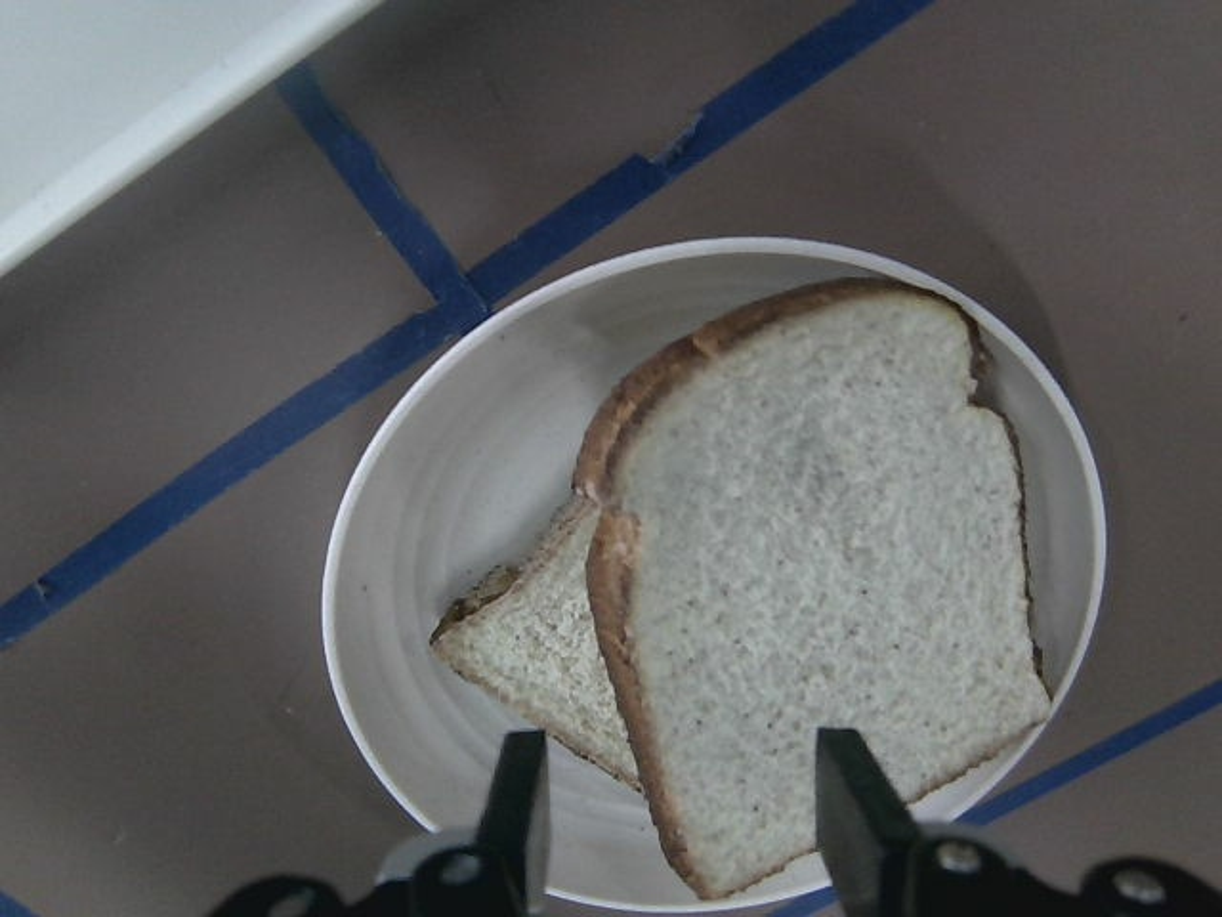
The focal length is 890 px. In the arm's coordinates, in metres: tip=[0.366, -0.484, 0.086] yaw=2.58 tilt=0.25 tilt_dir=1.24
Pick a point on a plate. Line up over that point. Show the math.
Plate: pixel (461, 478)
Going straight down, the gripper lands at: (659, 669)
Error right in the image ≈ -0.045 m
Error up in the image ≈ 0.028 m
Image right, in the arm's axes = (cos(yaw), sin(yaw)) = (cos(2.58), sin(2.58)) = (-0.846, 0.533)
Image up, in the arm's axes = (-sin(yaw), cos(yaw)) = (-0.533, -0.846)
Move = error right × image right + error up × image up = -0.045 × (-0.846, 0.533) + 0.028 × (-0.533, -0.846) = (0.023, -0.048) m
Goal = tip + move = (0.366, -0.484) + (0.023, -0.048) = (0.389, -0.532) m
Distance to move = √(0.023² + (-0.048)²) = 0.053 m
Lined up to begin with (within 0.02 m)? 0.053 ≥ 0.02, so no
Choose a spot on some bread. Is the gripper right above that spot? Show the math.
Bread: pixel (808, 562)
Going straight down, the gripper lands at: (659, 669)
Error right in the image ≈ 0.034 m
Error up in the image ≈ 0.019 m
Image right, in the arm's axes = (cos(yaw), sin(yaw)) = (cos(2.58), sin(2.58)) = (-0.846, 0.533)
Image up, in the arm's axes = (-sin(yaw), cos(yaw)) = (-0.533, -0.846)
Move = error right × image right + error up × image up = 0.034 × (-0.846, 0.533) + 0.019 × (-0.533, -0.846) = (-0.039, 0.002) m
Goal = tip + move = (0.366, -0.484) + (-0.039, 0.002) = (0.327, -0.482) m
Distance to move = √((-0.039)² + 0.002²) = 0.039 m
Lined up (within 0.02 m)? 0.039 ≥ 0.02, so no
